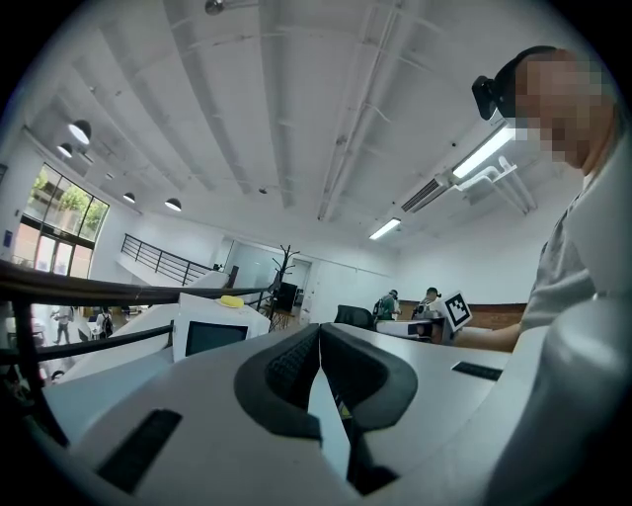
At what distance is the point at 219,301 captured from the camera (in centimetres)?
72.1

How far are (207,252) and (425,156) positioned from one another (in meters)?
5.92

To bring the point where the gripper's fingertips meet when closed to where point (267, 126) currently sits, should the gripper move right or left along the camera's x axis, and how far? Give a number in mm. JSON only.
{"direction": "left", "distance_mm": 821}

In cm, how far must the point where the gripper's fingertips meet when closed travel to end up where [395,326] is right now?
18.7

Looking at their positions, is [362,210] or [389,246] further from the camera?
[389,246]

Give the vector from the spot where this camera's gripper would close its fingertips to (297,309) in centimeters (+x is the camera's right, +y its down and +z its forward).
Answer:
(-67.4, 193.2, 469.4)

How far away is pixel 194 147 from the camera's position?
2.62 m

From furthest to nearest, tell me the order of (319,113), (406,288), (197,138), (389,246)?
(389,246) > (406,288) > (197,138) > (319,113)

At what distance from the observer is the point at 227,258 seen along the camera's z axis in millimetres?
5339

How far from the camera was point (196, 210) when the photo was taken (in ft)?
14.29

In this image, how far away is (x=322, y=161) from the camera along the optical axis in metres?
2.70

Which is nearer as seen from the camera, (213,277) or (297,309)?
(213,277)

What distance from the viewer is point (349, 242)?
4694 millimetres

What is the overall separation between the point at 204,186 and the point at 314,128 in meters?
4.17

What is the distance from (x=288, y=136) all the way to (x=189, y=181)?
4121mm

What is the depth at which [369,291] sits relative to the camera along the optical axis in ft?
14.60

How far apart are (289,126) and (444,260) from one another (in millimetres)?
4142

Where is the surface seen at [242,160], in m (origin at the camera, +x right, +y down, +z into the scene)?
(-1.830, -2.210, 3.089)

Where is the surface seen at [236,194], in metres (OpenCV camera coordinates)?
(-2.781, -1.956, 4.578)

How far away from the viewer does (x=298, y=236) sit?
182.21 inches

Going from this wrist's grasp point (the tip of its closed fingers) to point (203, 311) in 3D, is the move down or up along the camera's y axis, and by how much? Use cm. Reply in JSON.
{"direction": "down", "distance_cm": 19.7}

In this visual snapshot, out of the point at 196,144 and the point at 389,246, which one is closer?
the point at 196,144

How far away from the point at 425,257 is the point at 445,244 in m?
0.69

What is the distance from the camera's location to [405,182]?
7.828 feet

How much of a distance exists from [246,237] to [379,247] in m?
4.33

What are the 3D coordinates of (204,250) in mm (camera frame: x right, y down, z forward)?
(-3665, -16, 4188)

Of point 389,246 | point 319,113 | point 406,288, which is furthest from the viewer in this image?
point 389,246
